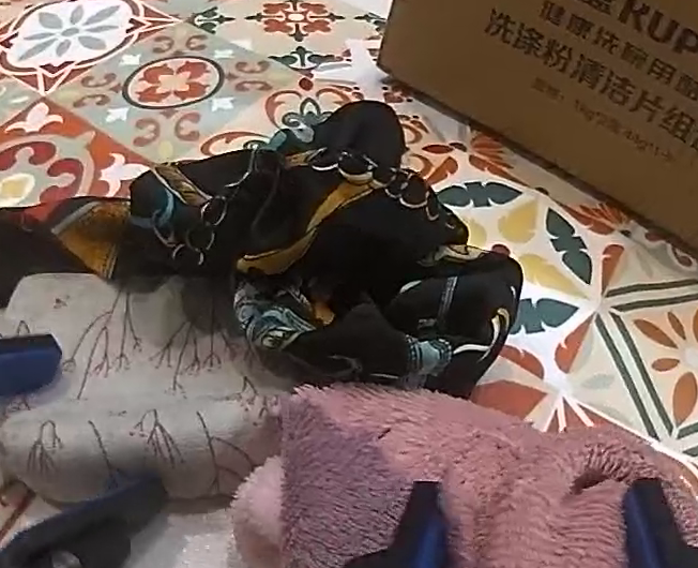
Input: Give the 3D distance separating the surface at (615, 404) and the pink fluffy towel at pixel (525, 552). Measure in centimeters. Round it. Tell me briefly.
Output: 13 centimeters
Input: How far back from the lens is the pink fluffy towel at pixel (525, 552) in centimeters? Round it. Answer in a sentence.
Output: Its depth is about 10 centimeters.
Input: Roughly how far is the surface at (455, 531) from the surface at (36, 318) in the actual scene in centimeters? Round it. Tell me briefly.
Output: Looks like 14 centimeters.
